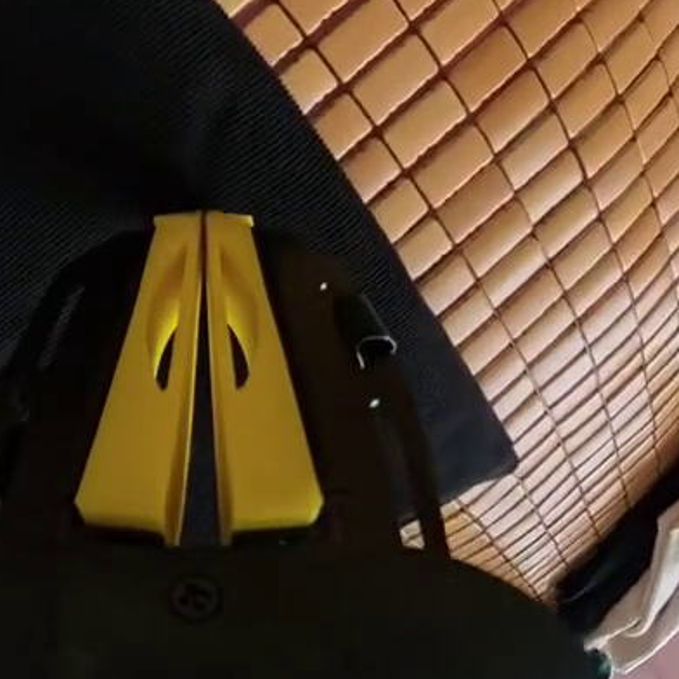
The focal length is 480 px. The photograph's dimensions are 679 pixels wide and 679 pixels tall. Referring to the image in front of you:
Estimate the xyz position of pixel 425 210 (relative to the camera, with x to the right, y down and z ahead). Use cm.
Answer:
(4.7, -6.6, 25.6)

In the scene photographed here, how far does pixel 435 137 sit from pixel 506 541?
1.241ft

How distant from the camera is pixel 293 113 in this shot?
17.9cm

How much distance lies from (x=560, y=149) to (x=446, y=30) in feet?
0.329

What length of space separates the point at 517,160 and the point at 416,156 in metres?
0.063

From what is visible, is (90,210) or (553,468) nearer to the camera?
(90,210)

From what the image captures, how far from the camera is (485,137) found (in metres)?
0.246

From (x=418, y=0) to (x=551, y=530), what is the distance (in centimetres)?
48.1

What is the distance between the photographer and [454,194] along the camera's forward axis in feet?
0.842

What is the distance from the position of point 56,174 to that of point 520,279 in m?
0.265

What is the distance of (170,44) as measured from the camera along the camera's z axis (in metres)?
0.154

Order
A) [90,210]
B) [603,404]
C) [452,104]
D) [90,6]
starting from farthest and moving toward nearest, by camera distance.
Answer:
[603,404] → [452,104] → [90,210] → [90,6]

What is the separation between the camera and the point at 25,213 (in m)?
0.173

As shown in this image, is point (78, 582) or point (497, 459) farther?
point (497, 459)

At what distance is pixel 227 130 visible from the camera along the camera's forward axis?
0.582 ft

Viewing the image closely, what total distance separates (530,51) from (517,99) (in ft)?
0.090

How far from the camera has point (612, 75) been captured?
0.246 metres

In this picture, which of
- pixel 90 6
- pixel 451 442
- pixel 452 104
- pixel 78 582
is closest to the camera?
pixel 78 582

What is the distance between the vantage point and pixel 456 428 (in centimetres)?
28.2

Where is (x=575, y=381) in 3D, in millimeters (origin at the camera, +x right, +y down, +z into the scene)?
(179, 38, 361)

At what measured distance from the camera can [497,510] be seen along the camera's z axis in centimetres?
41.4

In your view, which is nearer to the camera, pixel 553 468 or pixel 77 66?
pixel 77 66

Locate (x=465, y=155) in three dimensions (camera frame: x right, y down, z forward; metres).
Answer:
(0.070, -0.093, 0.247)
